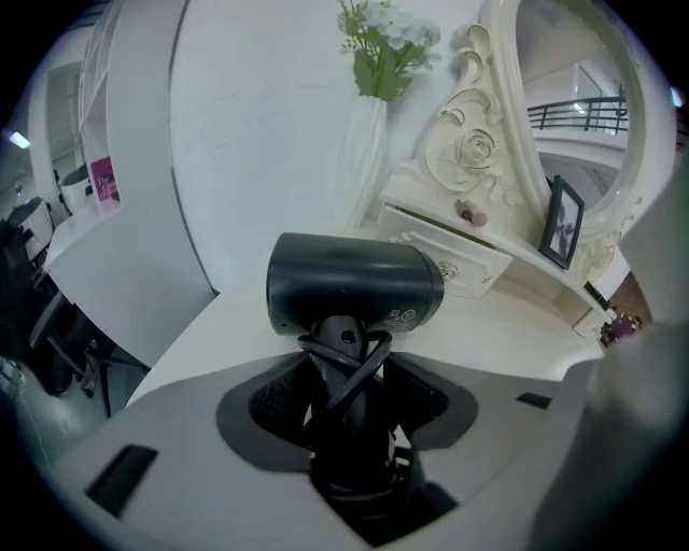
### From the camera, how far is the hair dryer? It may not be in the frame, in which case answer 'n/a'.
0.100 m

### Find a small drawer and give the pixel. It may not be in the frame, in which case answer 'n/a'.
<448, 255>

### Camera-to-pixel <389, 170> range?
0.250 m

